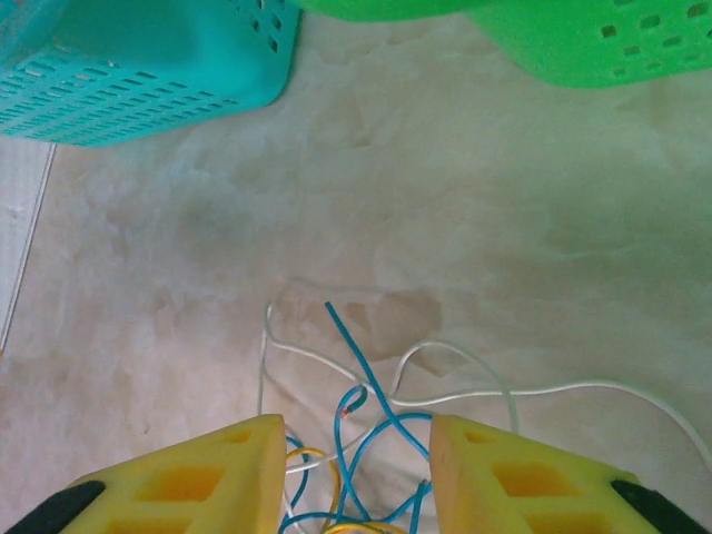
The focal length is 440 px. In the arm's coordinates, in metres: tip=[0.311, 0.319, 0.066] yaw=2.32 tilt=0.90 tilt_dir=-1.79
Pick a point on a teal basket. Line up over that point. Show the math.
Teal basket: at (100, 72)
Going straight down, the gripper lands at: (460, 420)
Error right in the image ≈ -0.101 m
Error up in the image ≈ 0.124 m
Image right, in the arm's axes = (cos(yaw), sin(yaw)) = (cos(2.32), sin(2.32)) = (-0.681, 0.732)
Image up, in the arm's axes = (-sin(yaw), cos(yaw)) = (-0.732, -0.681)
Move = error right × image right + error up × image up = -0.101 × (-0.681, 0.732) + 0.124 × (-0.732, -0.681) = (-0.022, -0.158) m
Target = tip + move = (0.311, 0.319) + (-0.022, -0.158) = (0.289, 0.161) m
Distance to move = √((-0.022)² + (-0.158)²) = 0.160 m
Lined up before moving (within 0.02 m)? 0.160 ≥ 0.02, so no
